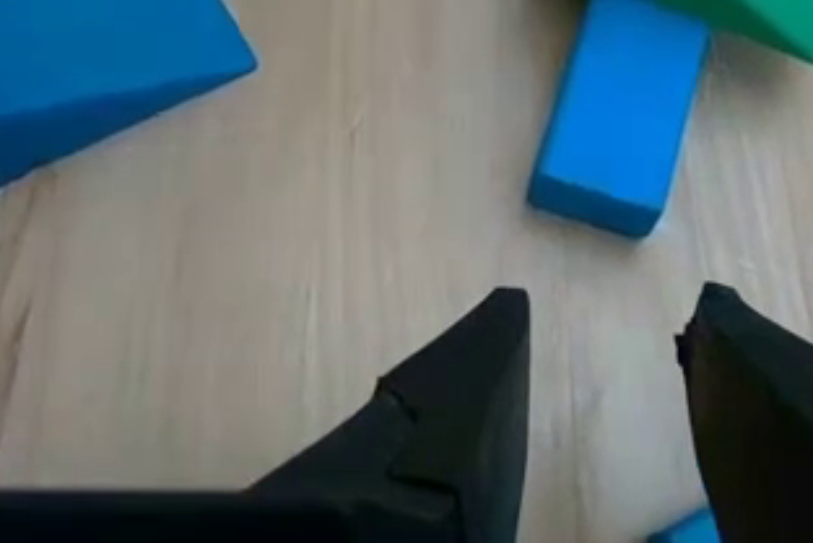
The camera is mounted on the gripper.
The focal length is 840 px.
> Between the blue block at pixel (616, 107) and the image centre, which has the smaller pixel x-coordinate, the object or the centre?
The centre
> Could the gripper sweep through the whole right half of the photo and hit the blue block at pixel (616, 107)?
Yes
